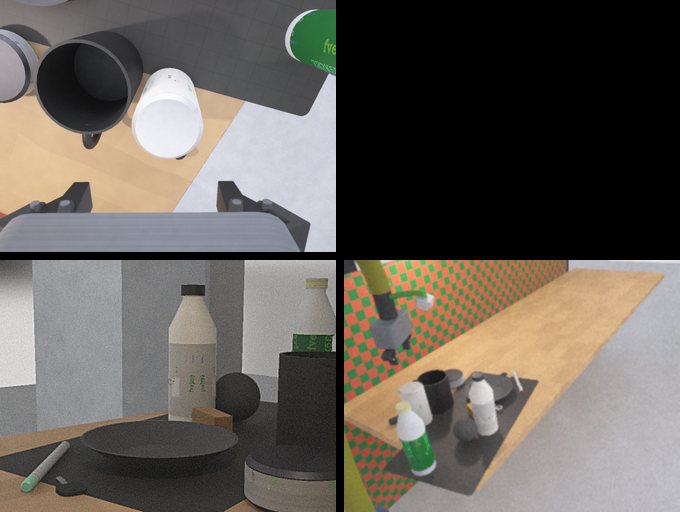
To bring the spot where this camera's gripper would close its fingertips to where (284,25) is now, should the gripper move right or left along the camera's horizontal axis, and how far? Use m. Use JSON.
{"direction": "right", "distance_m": 0.148}

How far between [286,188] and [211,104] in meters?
0.95

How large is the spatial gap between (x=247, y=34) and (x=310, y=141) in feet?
2.90

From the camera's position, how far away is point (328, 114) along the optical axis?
3.332 ft

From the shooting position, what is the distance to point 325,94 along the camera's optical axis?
0.99 m

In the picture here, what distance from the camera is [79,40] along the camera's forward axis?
0.765 feet

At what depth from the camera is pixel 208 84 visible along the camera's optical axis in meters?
0.35

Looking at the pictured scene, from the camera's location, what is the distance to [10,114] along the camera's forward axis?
1.231ft

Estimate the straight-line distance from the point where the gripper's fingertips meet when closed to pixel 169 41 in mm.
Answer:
225

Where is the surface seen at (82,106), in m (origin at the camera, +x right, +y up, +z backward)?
(-0.100, 0.022, -0.316)

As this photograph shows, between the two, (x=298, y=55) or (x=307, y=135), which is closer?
(x=298, y=55)

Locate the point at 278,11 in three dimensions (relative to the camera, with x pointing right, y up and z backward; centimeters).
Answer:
(13.0, 13.4, -31.6)

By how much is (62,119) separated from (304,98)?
0.30 metres

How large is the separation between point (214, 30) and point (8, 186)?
38.4cm

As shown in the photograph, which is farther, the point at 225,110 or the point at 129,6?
the point at 225,110

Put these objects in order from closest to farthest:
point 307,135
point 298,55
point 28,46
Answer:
1. point 298,55
2. point 28,46
3. point 307,135

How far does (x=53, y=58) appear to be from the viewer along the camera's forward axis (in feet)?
0.88

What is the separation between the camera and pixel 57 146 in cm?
39.4

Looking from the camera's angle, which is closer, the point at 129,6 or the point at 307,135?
the point at 129,6

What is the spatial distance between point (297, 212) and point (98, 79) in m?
1.16

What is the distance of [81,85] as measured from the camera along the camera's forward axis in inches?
13.88

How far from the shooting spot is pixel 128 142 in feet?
1.27

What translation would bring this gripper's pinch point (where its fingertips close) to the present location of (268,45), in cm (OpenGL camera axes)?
(13.1, 13.9, -17.2)

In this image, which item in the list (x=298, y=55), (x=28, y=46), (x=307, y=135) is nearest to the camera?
(x=298, y=55)

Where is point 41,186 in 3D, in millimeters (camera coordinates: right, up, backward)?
(-197, -94, -422)

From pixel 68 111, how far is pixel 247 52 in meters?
0.22
